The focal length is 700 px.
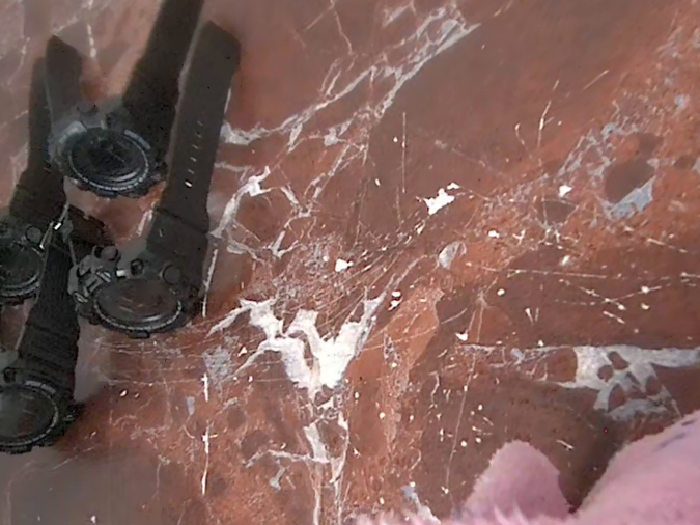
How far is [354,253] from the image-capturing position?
301 mm

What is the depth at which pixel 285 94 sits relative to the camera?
13.98 inches

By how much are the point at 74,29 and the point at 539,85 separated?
0.347 m

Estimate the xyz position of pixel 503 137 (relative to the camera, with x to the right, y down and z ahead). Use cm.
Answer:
(6.1, -4.4, 27.4)

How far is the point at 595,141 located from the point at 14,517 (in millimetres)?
346

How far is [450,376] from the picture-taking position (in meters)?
0.256

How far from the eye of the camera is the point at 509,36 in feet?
0.939

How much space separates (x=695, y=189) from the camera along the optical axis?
22.4cm

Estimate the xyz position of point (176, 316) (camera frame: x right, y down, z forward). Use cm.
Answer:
(-8.0, 2.6, 34.0)

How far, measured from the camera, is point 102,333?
388mm

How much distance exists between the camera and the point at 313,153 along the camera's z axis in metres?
0.333

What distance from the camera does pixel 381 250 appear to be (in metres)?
0.292

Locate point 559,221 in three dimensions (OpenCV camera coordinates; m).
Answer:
(0.076, -0.013, 0.249)

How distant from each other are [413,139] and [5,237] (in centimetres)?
23.2

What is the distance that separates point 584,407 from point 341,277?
0.118 m

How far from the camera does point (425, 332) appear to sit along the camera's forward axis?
0.878 feet

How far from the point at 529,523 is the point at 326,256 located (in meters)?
0.229
